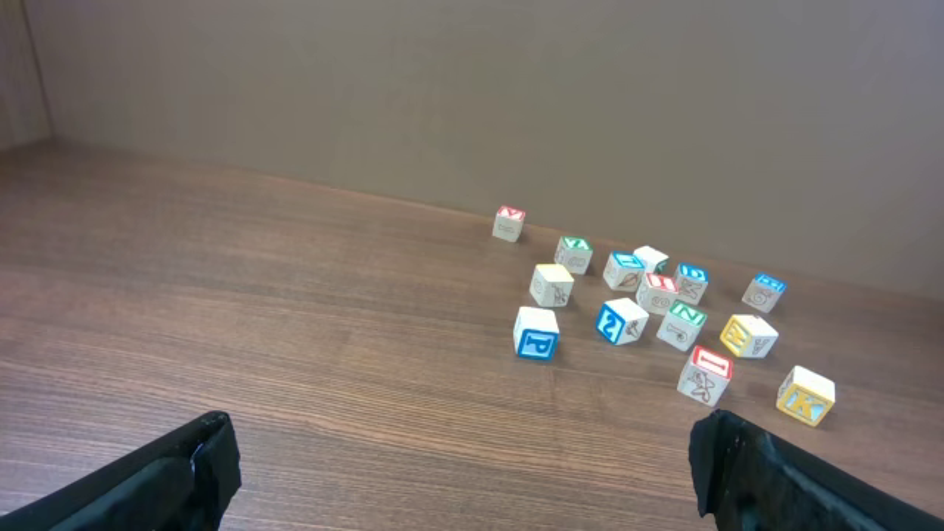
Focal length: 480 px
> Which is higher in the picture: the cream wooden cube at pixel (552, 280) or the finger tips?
the cream wooden cube at pixel (552, 280)
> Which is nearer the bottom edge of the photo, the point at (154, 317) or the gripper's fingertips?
the gripper's fingertips
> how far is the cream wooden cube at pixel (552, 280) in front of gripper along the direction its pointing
0.330 m
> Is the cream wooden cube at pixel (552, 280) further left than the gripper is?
no
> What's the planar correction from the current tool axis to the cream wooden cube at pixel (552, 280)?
0.073 m to the right, then 0.139 m down
